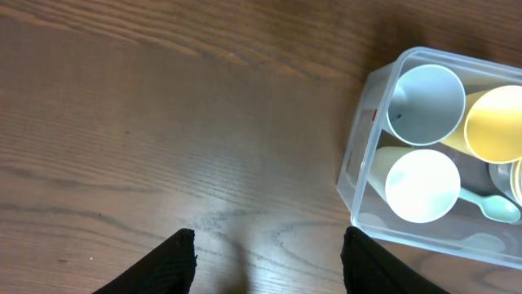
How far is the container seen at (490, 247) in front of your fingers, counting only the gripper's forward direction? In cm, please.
Looking down the gripper's axis, the fingertips are behind the container seen at (490, 247) by 14.0cm.
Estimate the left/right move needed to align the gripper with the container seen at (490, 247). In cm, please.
The side-to-side move that centers the gripper on the container seen at (490, 247) is 25.0cm right.
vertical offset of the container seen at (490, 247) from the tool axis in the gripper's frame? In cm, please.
Viewed through the wrist-mounted camera, the container seen at (490, 247) is displaced vertically from the gripper's boresight by 15.4cm down.
